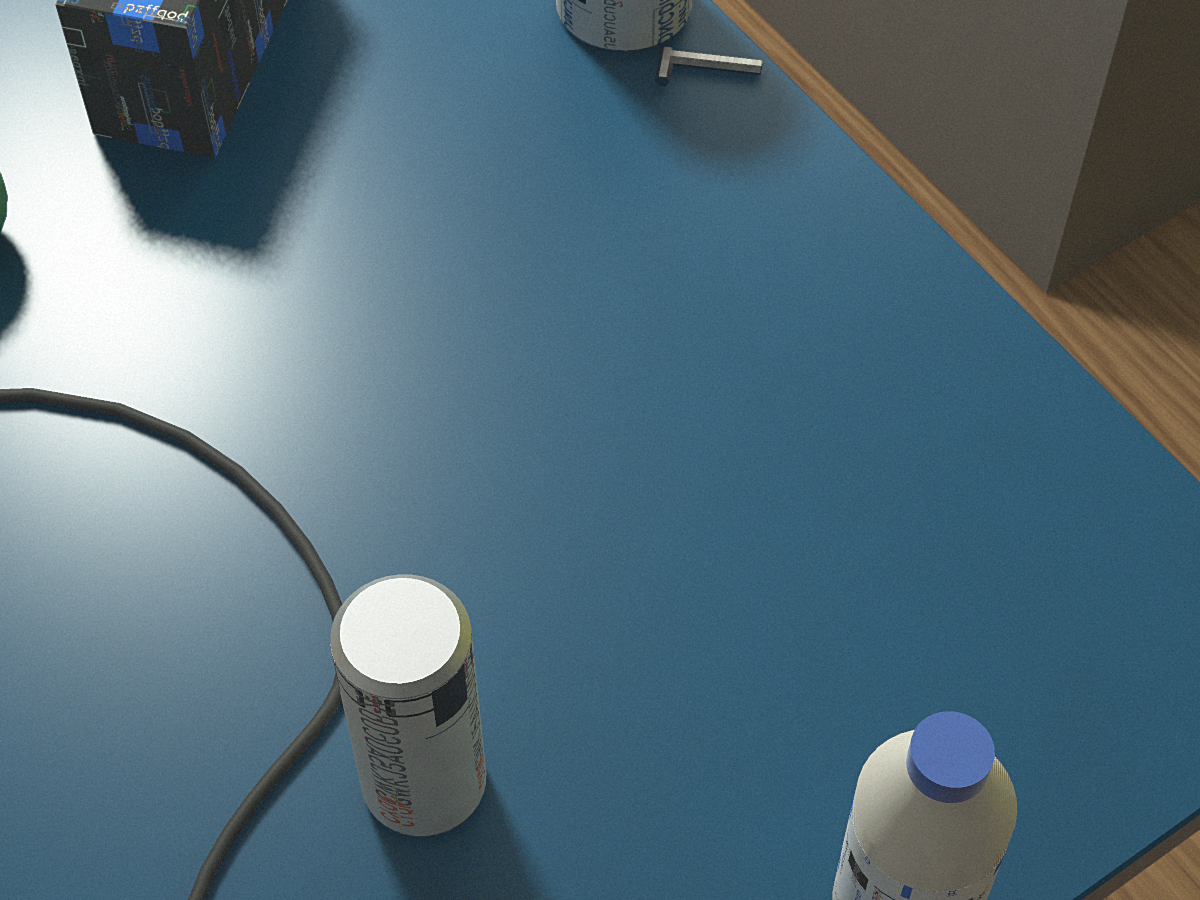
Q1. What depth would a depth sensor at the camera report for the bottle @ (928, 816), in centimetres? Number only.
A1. 77.6

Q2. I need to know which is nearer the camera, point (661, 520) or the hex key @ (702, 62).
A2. point (661, 520)

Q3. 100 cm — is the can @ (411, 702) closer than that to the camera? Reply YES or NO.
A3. YES

